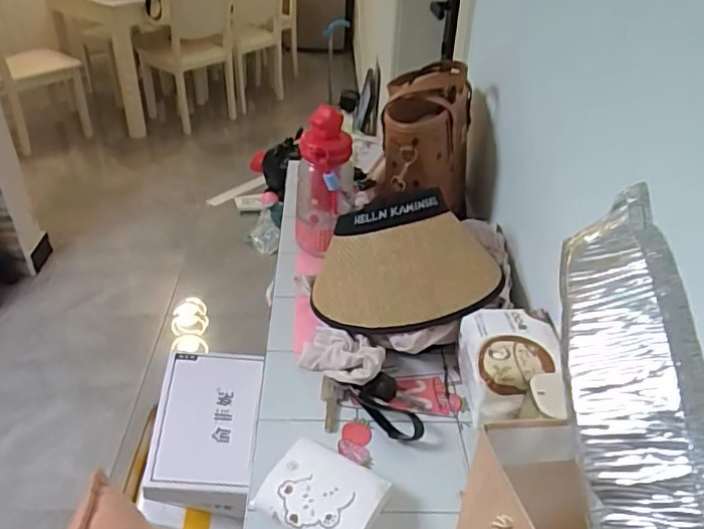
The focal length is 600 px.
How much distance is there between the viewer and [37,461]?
1.761 meters

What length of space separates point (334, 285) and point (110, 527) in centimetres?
37.0

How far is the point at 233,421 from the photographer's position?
119.1 cm

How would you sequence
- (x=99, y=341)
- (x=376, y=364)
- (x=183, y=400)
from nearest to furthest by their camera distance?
(x=376, y=364) < (x=183, y=400) < (x=99, y=341)

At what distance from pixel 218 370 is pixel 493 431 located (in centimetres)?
99.6

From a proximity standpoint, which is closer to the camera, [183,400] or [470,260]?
[470,260]

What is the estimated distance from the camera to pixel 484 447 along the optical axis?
33.3 centimetres

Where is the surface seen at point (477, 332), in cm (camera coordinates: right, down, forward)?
(12.7, 6.8, 61.3)

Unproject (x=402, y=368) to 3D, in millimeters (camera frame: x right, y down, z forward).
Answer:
(56, 115, 670)

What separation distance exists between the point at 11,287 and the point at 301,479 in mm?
2447

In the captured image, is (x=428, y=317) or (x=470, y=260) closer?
(x=428, y=317)

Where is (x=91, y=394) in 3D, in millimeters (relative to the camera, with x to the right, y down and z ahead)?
(-888, 444, 2012)

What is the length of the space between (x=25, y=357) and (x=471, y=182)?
1855 mm

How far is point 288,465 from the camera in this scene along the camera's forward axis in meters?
0.517

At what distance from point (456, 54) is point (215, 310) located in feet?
6.202

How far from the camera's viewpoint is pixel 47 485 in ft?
5.549

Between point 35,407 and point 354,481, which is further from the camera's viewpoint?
point 35,407

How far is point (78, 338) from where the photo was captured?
7.333 feet

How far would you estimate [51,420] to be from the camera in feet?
6.302

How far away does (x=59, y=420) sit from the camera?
75.70 inches

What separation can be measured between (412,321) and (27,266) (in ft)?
7.966

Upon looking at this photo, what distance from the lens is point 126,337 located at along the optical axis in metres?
2.227

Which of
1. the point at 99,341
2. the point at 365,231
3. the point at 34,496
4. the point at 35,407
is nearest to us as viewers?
the point at 365,231
